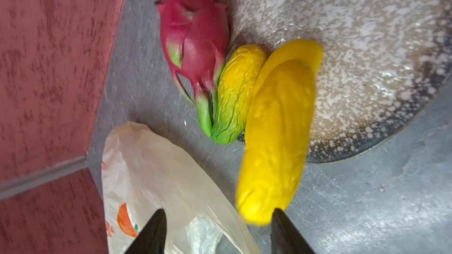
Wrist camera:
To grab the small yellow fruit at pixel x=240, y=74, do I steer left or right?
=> right
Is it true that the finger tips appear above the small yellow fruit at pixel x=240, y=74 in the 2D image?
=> no
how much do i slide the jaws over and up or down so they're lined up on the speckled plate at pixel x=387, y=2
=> 5.5 inches to the right, 3.4 inches up
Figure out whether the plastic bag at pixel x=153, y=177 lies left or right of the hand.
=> left
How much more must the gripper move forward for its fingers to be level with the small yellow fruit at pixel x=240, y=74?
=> 6.0 inches
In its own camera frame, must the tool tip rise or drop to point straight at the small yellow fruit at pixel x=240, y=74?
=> up
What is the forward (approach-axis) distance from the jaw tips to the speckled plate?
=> 4.9 inches
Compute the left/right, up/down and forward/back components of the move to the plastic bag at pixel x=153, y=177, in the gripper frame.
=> 4.0 inches to the left, 5.9 inches down, 7.2 inches forward
